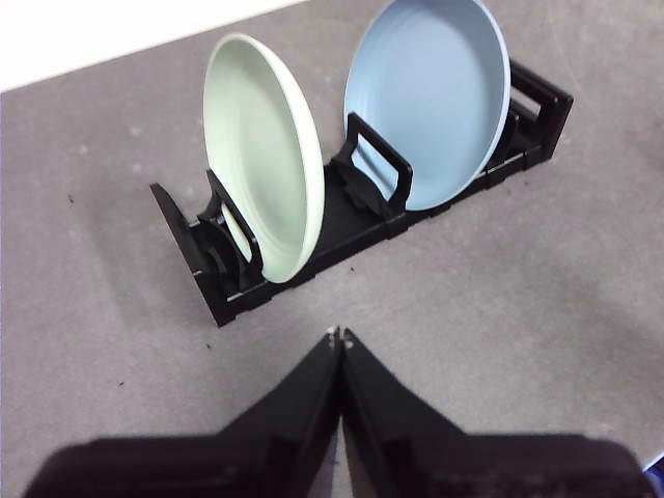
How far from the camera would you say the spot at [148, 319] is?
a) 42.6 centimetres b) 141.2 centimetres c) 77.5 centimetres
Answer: a) 42.6 centimetres
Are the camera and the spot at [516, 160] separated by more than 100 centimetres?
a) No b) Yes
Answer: a) No
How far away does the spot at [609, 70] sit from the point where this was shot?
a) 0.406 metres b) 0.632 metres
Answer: b) 0.632 metres
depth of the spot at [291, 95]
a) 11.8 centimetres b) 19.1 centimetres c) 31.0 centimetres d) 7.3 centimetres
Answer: c) 31.0 centimetres
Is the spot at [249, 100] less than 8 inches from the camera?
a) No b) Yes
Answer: a) No
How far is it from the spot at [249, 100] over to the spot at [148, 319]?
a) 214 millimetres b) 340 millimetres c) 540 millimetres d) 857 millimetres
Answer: a) 214 millimetres
